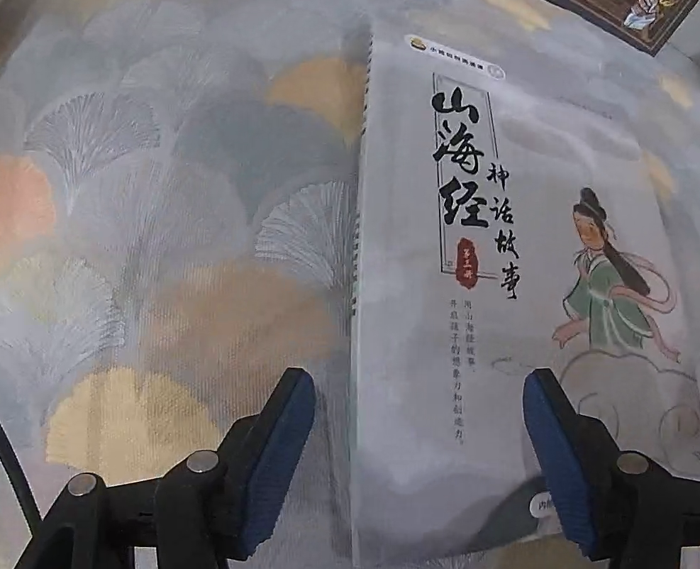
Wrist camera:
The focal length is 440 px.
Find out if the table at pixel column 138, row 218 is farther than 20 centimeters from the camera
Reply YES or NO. NO.
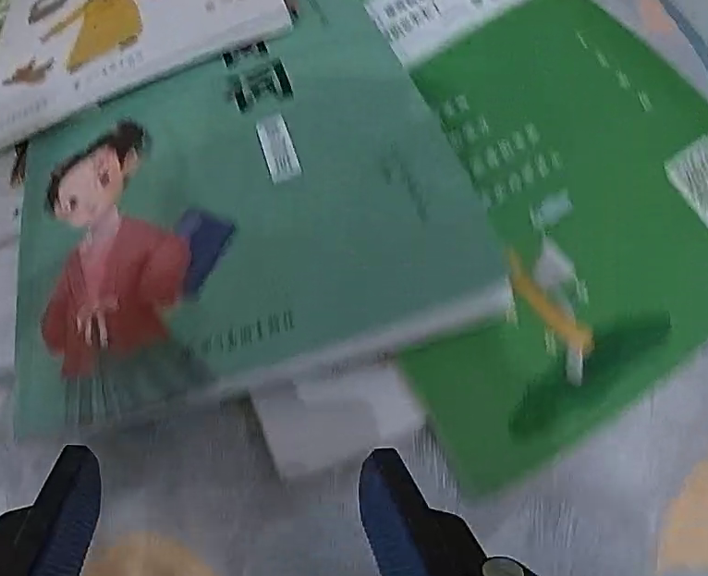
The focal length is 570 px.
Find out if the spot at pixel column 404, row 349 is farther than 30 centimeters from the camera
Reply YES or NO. NO.
